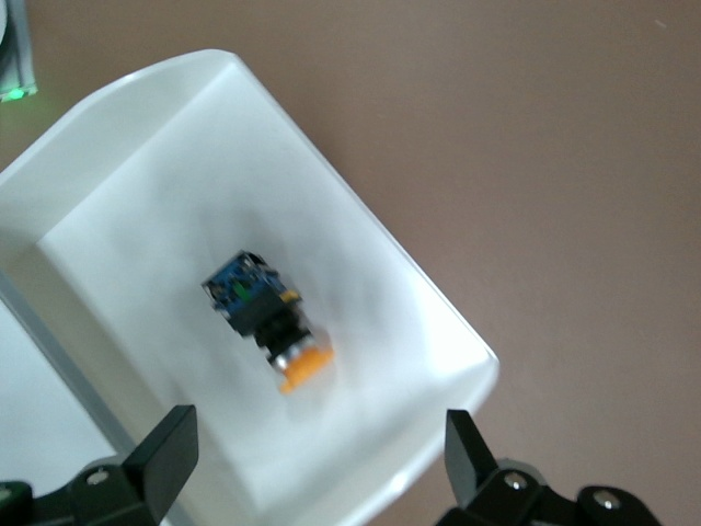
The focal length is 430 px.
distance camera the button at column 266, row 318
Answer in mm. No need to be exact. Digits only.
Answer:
247
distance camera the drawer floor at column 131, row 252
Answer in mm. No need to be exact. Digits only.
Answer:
291
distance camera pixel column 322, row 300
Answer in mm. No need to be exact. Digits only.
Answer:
274
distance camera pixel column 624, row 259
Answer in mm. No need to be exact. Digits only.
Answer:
389
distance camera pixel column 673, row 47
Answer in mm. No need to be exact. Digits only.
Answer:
399
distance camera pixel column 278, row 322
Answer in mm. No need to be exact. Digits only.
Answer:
247
